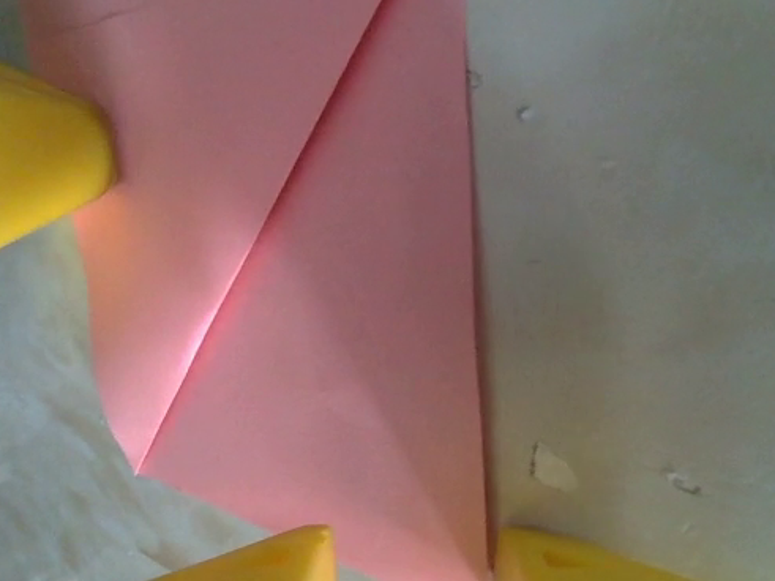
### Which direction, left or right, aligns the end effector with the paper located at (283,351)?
Horizontally, the paper located at (283,351) is offset from the gripper to the left.

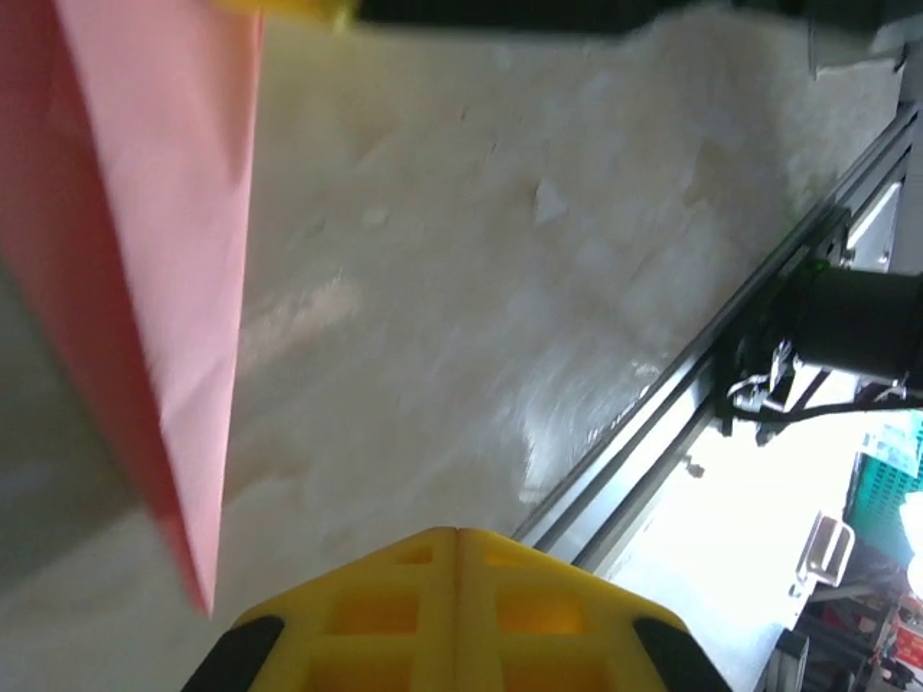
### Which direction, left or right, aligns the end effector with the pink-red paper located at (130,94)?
Horizontally, the pink-red paper located at (130,94) is offset from the gripper to the left.

